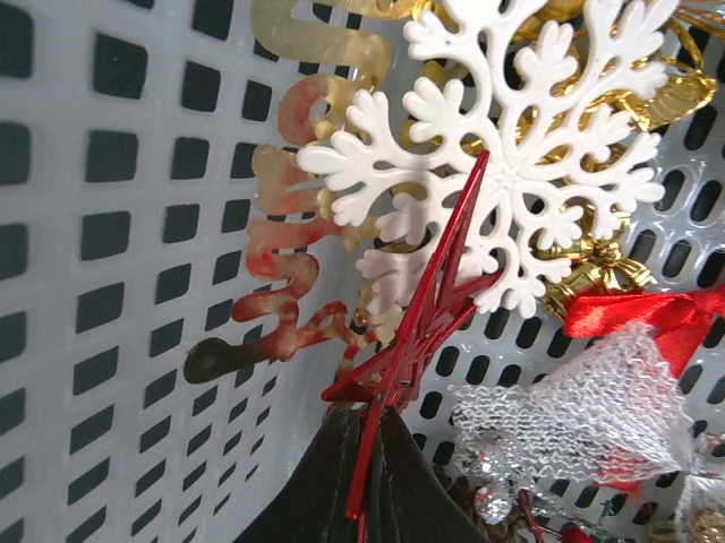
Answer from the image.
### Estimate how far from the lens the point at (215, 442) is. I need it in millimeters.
106 mm, roughly.

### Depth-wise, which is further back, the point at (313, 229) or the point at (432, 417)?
The point at (432, 417) is deeper.

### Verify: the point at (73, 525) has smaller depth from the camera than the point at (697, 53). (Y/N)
Y.

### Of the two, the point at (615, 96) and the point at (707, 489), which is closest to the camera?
Going with the point at (615, 96).

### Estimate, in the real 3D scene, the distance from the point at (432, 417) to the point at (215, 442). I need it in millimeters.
About 65 mm, straight-line.

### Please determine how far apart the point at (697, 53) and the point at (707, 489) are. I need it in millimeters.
The distance is about 110 mm.

